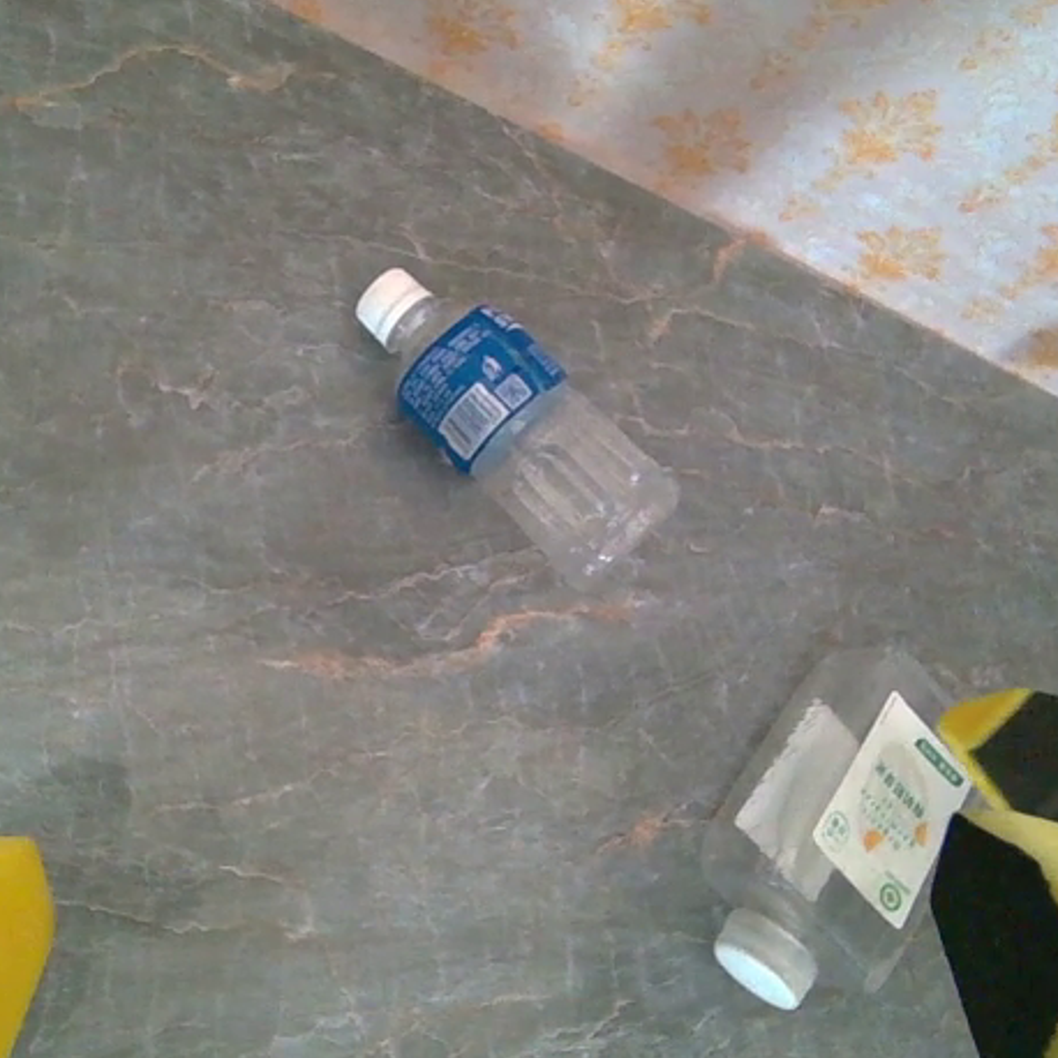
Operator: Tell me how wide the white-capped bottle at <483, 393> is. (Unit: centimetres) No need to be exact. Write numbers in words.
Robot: Six centimetres.
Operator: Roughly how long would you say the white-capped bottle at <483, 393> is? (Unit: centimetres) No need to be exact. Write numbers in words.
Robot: Sixteen centimetres.
